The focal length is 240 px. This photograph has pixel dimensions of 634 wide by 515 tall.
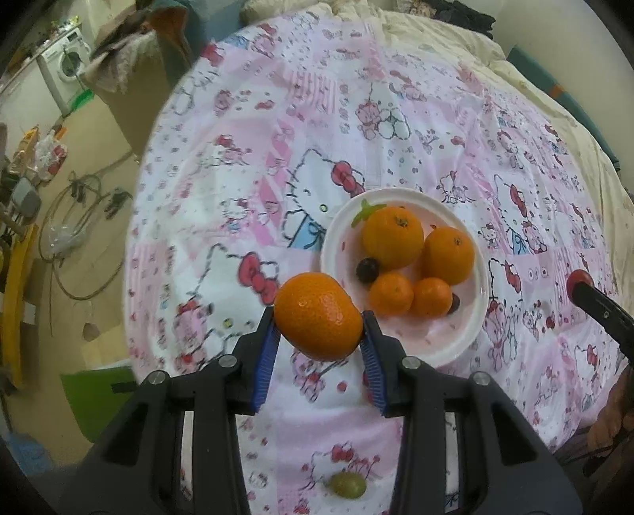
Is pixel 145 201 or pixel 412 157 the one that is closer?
pixel 145 201

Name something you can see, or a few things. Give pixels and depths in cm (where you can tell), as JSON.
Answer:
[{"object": "green box", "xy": [99, 396]}, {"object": "washing machine", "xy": [67, 63]}, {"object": "white plate", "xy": [337, 246], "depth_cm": 23.6}, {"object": "green grape", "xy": [348, 485]}, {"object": "orange mandarin", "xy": [317, 316], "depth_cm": 9.3}, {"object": "pink-and-white cartoon sheet", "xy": [277, 131], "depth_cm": 27.1}]

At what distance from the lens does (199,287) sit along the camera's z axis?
195 mm

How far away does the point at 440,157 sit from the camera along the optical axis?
319mm

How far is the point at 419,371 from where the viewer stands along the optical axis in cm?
7.0

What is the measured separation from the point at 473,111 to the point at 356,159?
345 millimetres

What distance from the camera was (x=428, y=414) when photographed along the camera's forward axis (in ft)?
0.163

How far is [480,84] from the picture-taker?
1.262ft

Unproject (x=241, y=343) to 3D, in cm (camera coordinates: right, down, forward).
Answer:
(-3.0, 3.5, 8.9)

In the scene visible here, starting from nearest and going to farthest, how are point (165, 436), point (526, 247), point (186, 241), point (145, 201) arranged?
point (165, 436) < point (186, 241) < point (145, 201) < point (526, 247)

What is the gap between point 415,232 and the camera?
21.6 centimetres

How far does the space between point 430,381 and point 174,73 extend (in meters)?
0.469

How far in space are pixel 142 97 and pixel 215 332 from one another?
666 mm

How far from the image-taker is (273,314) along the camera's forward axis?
106 millimetres

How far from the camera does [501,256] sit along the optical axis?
0.257 m

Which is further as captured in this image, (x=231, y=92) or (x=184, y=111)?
(x=231, y=92)

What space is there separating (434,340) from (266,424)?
0.181 metres

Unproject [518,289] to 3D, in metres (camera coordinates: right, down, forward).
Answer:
(0.274, 0.049, 0.249)
